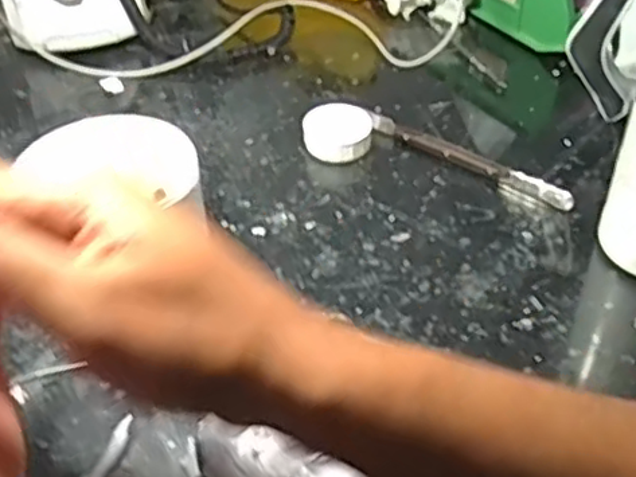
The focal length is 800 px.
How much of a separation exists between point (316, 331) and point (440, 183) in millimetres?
286

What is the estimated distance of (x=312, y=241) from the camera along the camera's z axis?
1.586 feet

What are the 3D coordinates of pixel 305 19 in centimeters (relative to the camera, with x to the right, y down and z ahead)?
(-0.9, -18.5, 67.8)

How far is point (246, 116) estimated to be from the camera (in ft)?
1.92

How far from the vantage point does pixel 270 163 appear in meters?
0.54

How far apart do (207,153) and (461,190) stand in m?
0.17

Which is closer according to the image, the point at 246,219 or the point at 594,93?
the point at 246,219

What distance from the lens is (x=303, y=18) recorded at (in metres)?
0.68

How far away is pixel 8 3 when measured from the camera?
630 millimetres

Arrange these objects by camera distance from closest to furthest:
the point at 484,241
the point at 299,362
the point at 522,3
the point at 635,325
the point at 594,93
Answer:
the point at 299,362 < the point at 635,325 < the point at 484,241 < the point at 594,93 < the point at 522,3

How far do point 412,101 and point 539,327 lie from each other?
24.2cm

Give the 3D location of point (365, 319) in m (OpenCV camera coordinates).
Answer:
(0.027, 0.044, 0.437)

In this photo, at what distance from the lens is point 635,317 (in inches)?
16.76

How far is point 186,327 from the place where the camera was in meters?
0.24

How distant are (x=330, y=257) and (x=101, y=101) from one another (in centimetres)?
24.6

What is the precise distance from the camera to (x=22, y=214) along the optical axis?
0.25m

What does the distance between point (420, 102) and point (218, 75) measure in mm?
156

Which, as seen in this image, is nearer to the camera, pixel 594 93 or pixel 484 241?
pixel 484 241

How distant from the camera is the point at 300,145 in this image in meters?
0.55

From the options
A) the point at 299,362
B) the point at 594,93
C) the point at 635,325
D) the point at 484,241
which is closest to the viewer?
the point at 299,362

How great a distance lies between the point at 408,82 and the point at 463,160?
0.12 metres

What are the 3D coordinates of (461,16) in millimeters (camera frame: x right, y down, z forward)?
(123, -189, 663)

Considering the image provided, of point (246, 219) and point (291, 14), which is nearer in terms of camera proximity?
point (246, 219)
